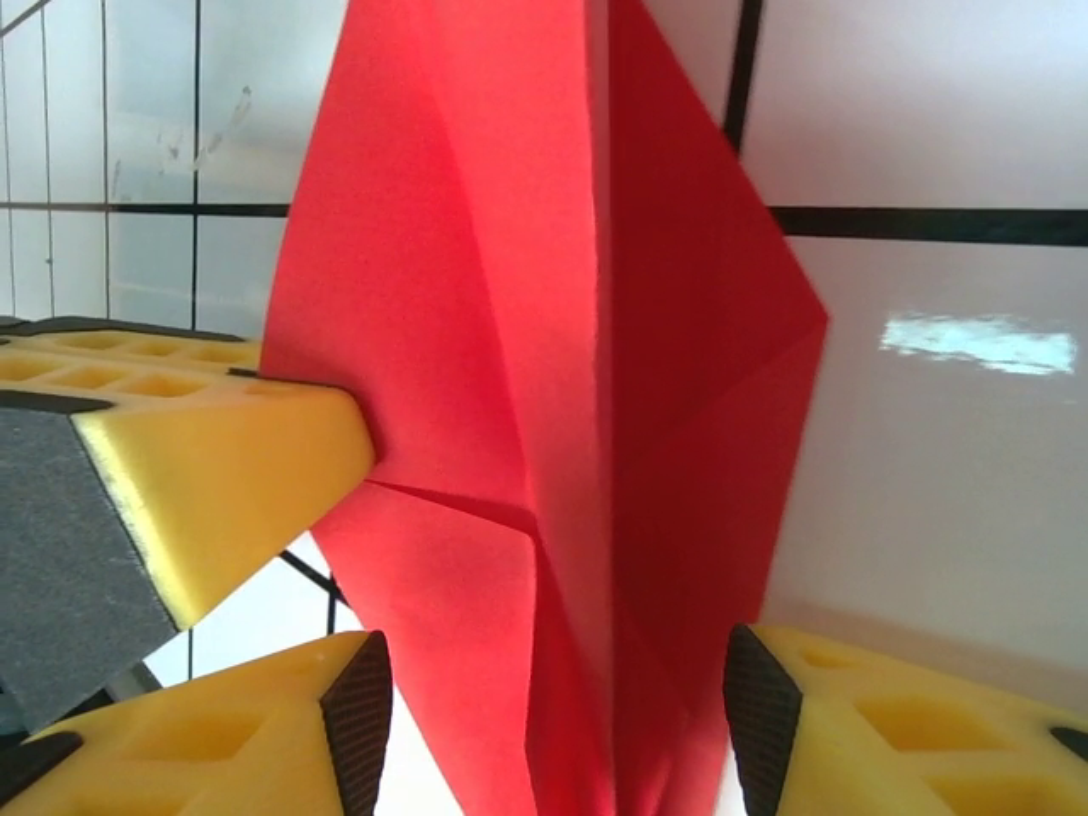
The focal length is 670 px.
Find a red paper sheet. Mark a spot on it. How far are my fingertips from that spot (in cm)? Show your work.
Where the fingertips would meet: at (558, 663), depth ≈ 9.3 cm
Red paper sheet: at (561, 305), depth ≈ 9.0 cm
Forward = object depth - fingertip depth = 9.0 - 9.3 = -0.3 cm
Right of the fingertips ≈ 0.0 cm
Down from the fingertips ≈ -4.9 cm
Distance = sqrt(forward^2 + right^2 + down^2) = sqrt((-0.3)^2 + 0.0^2 + (-4.9)^2) = 4.9 cm
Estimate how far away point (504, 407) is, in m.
0.109
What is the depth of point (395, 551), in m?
0.123
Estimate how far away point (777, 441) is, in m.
0.095
